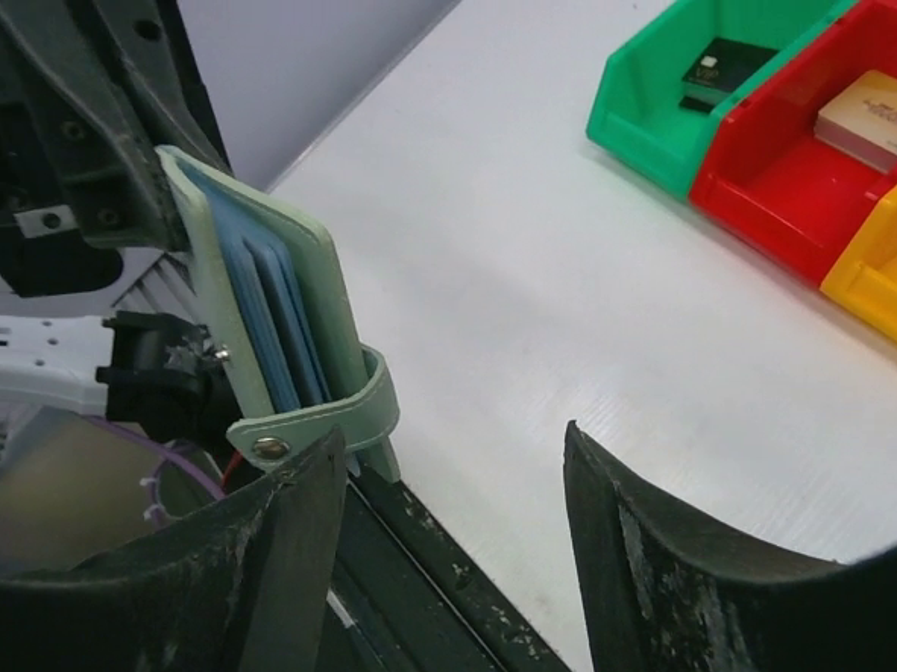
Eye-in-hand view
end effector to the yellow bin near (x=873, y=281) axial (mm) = 194
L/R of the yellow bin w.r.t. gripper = right
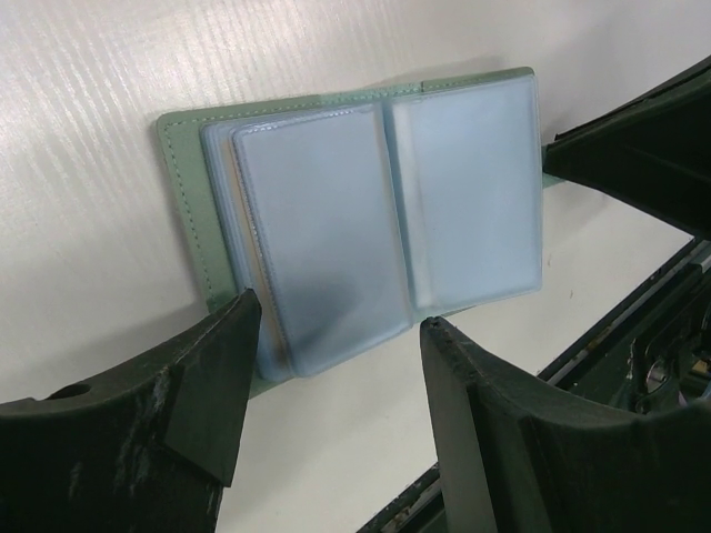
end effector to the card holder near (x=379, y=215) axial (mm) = 45
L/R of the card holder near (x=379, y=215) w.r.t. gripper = right
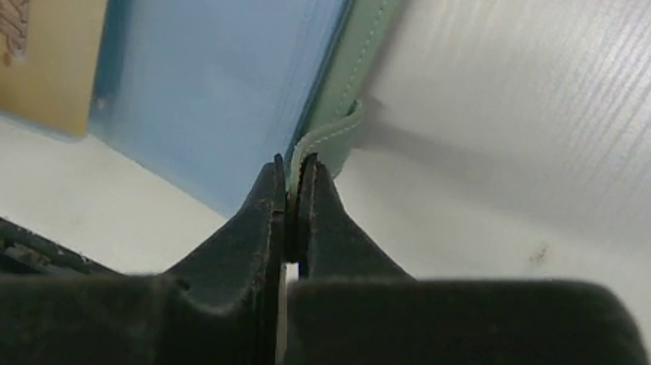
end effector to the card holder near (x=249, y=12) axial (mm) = 36
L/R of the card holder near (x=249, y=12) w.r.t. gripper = left
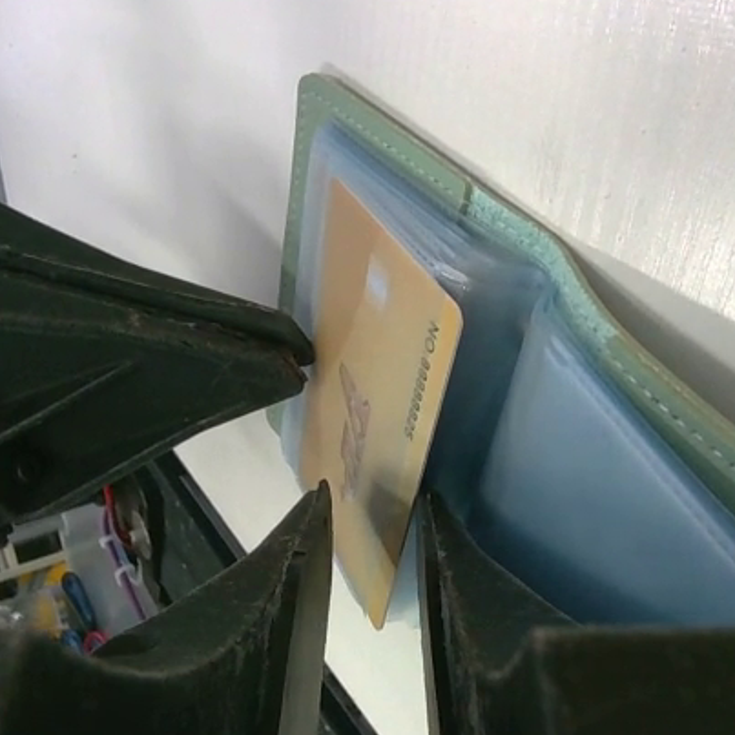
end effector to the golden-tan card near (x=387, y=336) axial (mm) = 21
